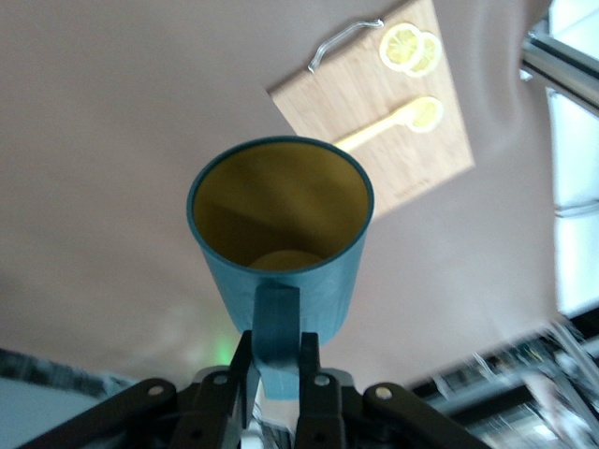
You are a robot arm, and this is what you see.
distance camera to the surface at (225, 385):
0.11 metres
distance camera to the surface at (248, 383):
0.13 metres
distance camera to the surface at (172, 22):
0.43 metres
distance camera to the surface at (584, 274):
1.12 metres
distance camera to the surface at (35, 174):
0.52 metres
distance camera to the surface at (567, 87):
0.48 metres
